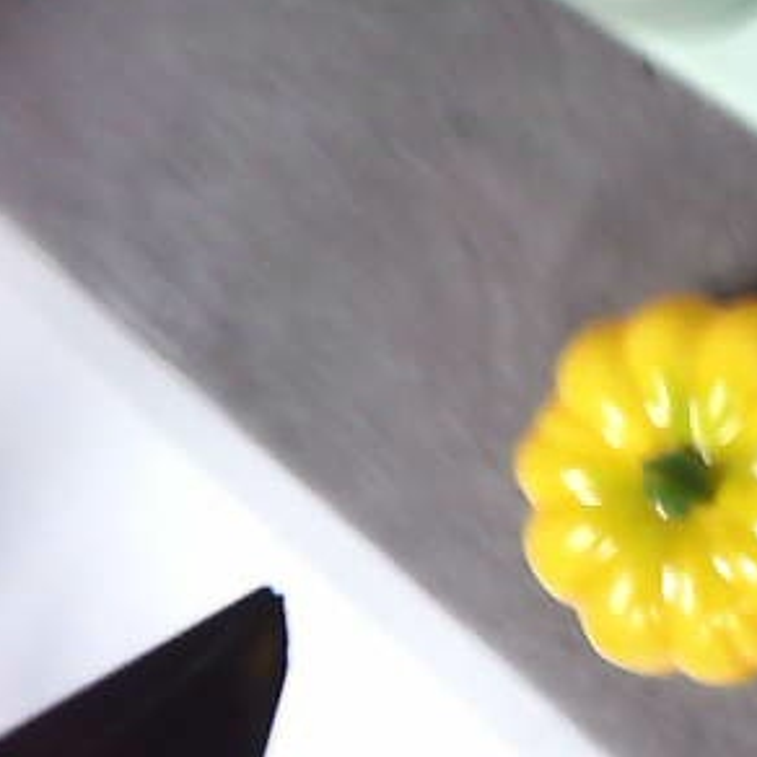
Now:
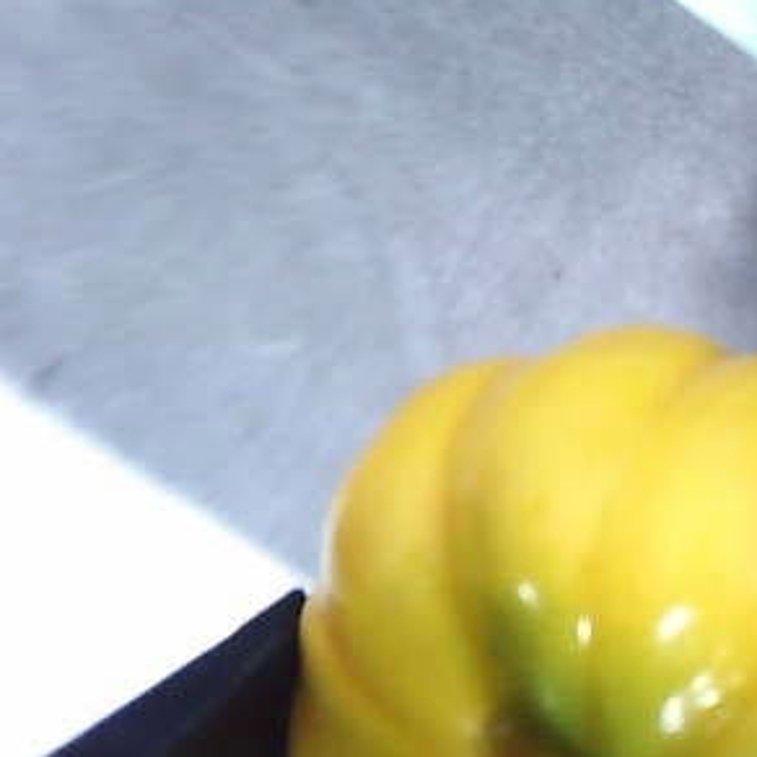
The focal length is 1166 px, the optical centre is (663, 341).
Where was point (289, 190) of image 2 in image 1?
[432, 254]
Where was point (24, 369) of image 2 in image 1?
[237, 391]
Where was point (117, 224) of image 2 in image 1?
[318, 283]
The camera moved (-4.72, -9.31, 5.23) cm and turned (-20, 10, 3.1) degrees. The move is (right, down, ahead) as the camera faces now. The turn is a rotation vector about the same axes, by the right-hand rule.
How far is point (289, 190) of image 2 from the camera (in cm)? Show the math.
In image 1: (432, 254)
Lens distortion: small
Corrected for the turn = (432, 254) rotated by (20, -10, -3.1) degrees = (158, -182)
Parallax in y = -182 - 190 = -372 px
Pixels from centre = -182 - 341 = -523 px
Depth = (focal length * move down - pixels from centre * move ahead) / parallax = (1166 * (-9.31) - (-523) * 5.23) / (-372) = (-10855.46 - (-2735.29)) / (-372) = -8120.17 / (-372) = 21.8 cm
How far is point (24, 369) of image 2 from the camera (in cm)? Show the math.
In image 1: (237, 391)
Lens distortion: small
Corrected for the turn = (237, 391) rotated by (20, -10, -3.1) degrees = (-49, -10)
Parallax in y = -10 - 369 = -379 px
Pixels from centre = -10 - 341 = -351 px
Depth = (focal length * move down - pixels from centre * move ahead) / parallax = (1166 * (-9.31) - (-351) * 5.23) / (-379) = (-10855.46 - (-1835.73)) / (-379) = -9019.73 / (-379) = 23.8 cm
